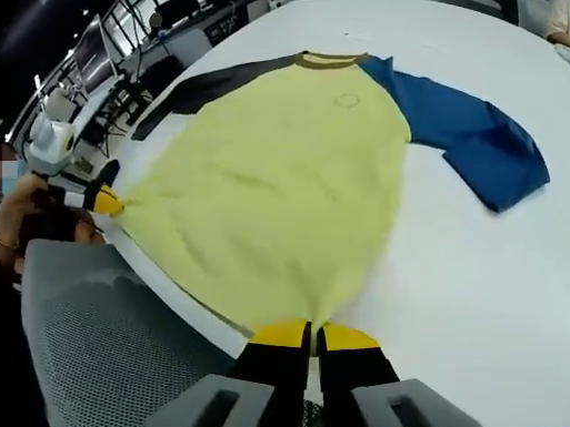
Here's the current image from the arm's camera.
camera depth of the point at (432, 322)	13.8 cm
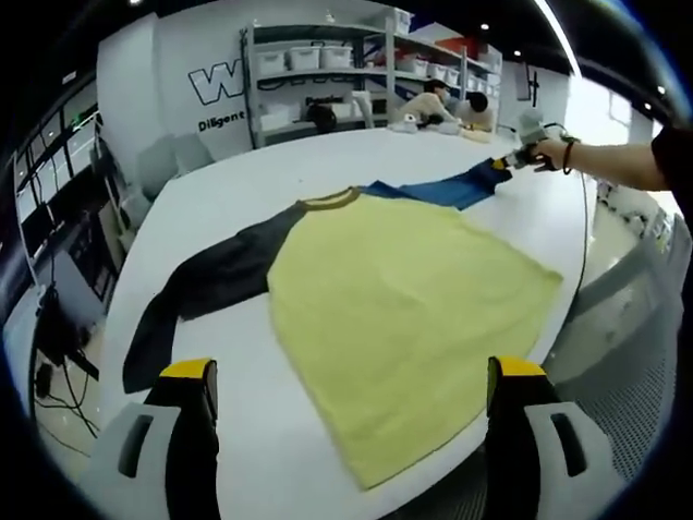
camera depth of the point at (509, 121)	309.0 cm
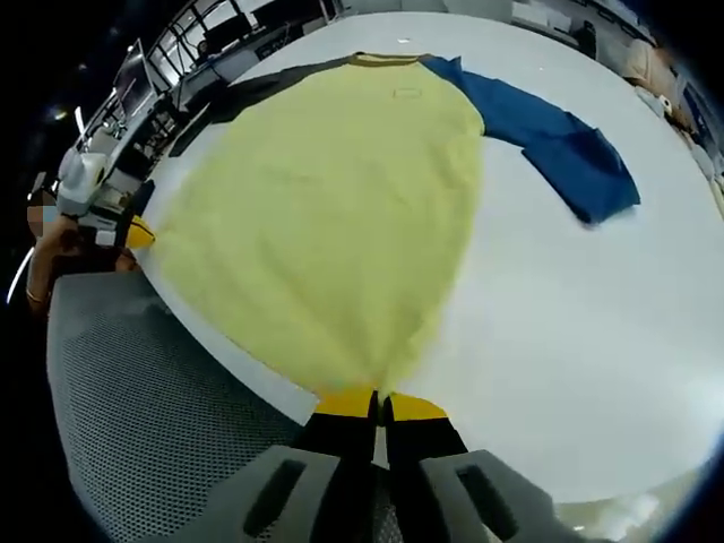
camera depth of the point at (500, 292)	12.9 cm
